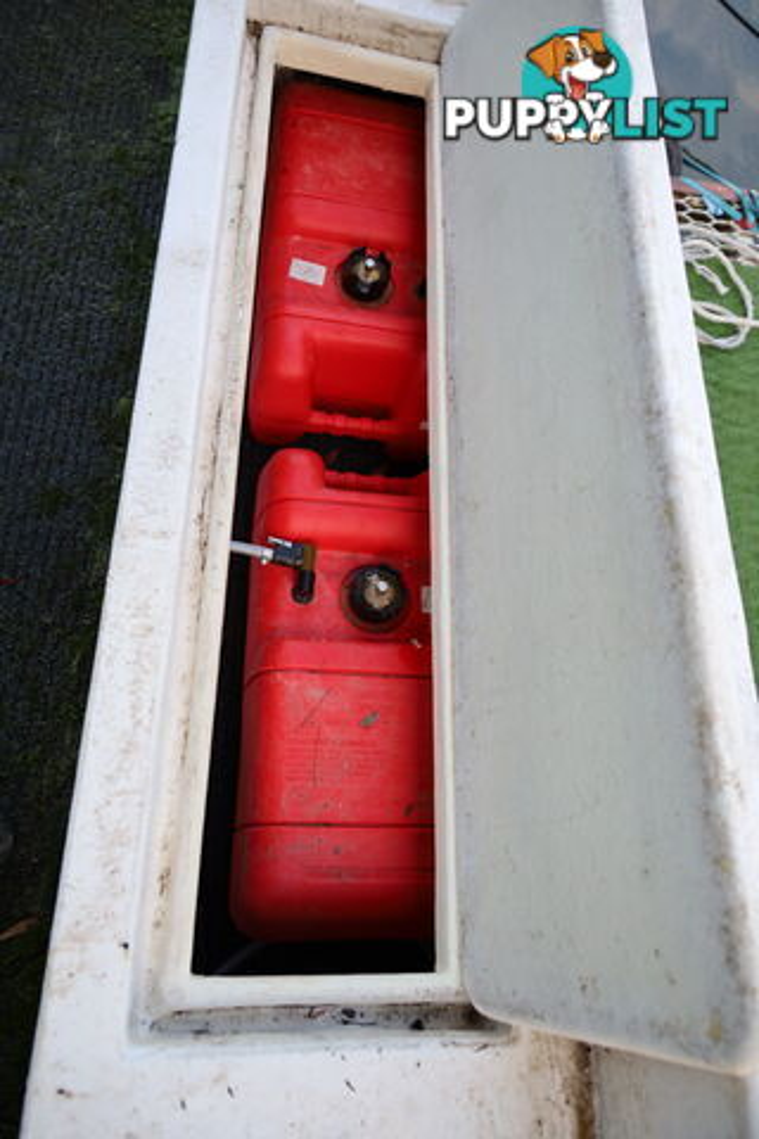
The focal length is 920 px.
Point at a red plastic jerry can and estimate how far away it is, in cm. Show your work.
Position in the image: (335, 713)
Edge pixels: (330, 936), (345, 475)
Size in the image = √((345 - 330)² + (936 - 475)²) = 461 px
True size ≈ 54.3 cm
Distance from the camera = focal length × true size / size in the image = 920 × 54.3 / 461 = 108.4 cm
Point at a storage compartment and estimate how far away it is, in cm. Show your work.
Position in the image: (359, 584)
Edge pixels: (316, 969), (352, 86)
Size in the image = √((352 - 316)² + (969 - 86)²) = 884 px
True size ≈ 113.7 cm
Distance from the camera = focal length × true size / size in the image = 920 × 113.7 / 884 = 118.3 cm
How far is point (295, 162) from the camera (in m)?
1.360
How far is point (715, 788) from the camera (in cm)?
65.2
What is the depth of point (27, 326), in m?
1.526
